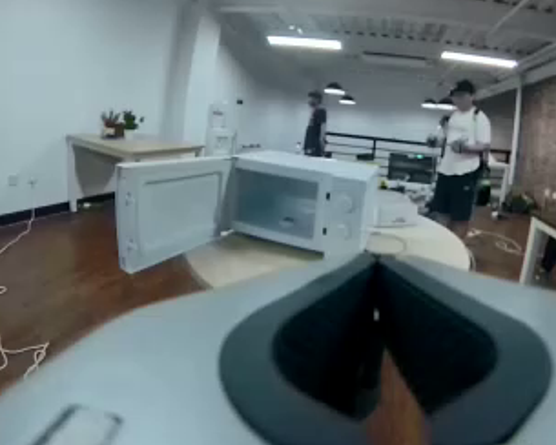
Can you estimate how far the point at (305, 51) is from the point at (152, 10) (centimeters)?
301

For this photo, is the point at (152, 10) or the point at (380, 223) closer to the camera?
point at (380, 223)

distance from camera to the point at (483, 39) (centimeters)?
283

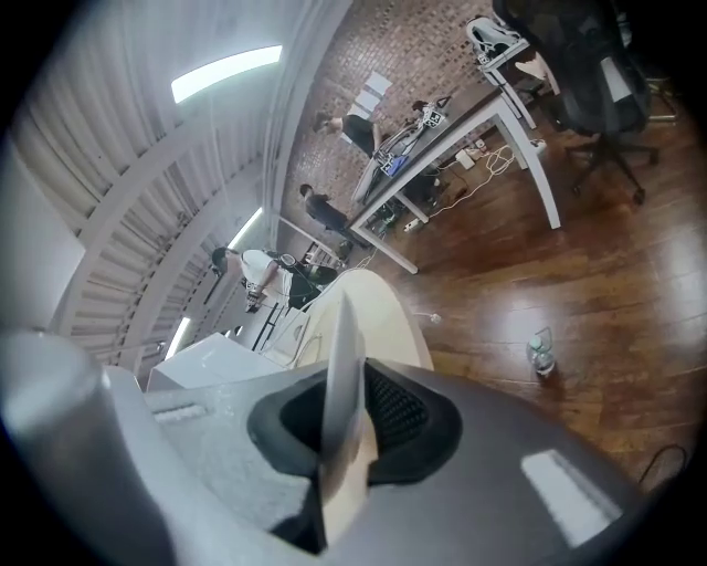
Can you estimate how far the point at (232, 373) is from the point at (412, 255) (centimeters)?
160

For this photo, is the point at (232, 373) or the point at (446, 139) closer to the camera?
point at (232, 373)

distance from camera to the point at (371, 278) (centimeters)?
32

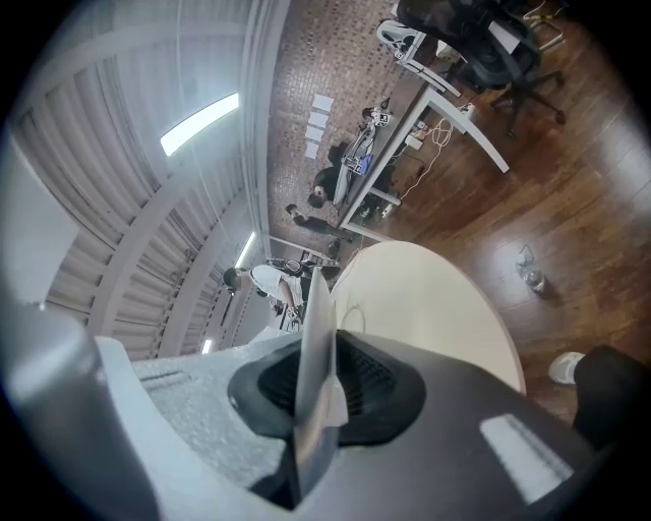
Can you estimate how far the point at (243, 135) is from the point at (470, 262) (centimeters)?
312

For this photo, is the point at (243, 135) or the point at (470, 262) closer to the camera?
point at (470, 262)

distance from camera to the point at (198, 206) (centimeters)?
201

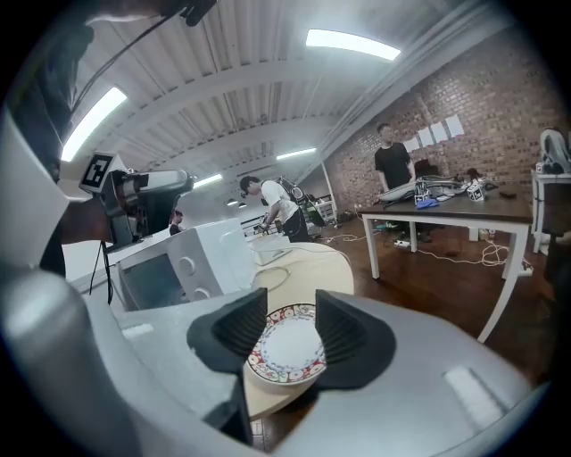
Can you estimate how far the point at (285, 318) is from the point at (206, 270) (centimeters)?
19

For this photo, is the point at (300, 337) or the point at (358, 267) closer to the camera?
point at (300, 337)

distance from camera to the point at (206, 270) (centimeters)?
24

